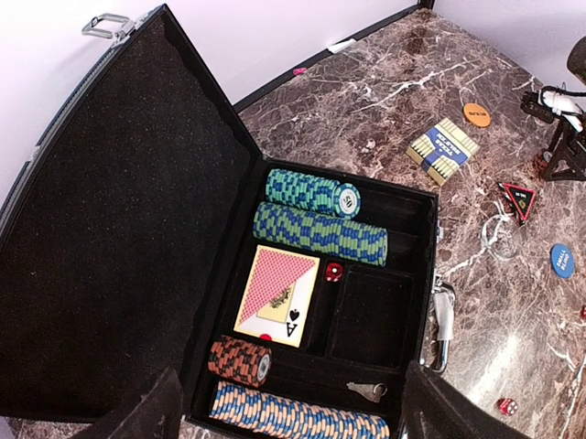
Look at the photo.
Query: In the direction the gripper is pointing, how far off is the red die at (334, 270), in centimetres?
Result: 20.4
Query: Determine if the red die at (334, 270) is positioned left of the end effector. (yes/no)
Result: no
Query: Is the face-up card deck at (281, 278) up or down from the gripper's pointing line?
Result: down
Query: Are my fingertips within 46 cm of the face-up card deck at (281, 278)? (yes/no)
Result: yes
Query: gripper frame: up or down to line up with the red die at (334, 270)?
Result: down
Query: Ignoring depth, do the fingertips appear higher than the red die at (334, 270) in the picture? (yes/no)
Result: no
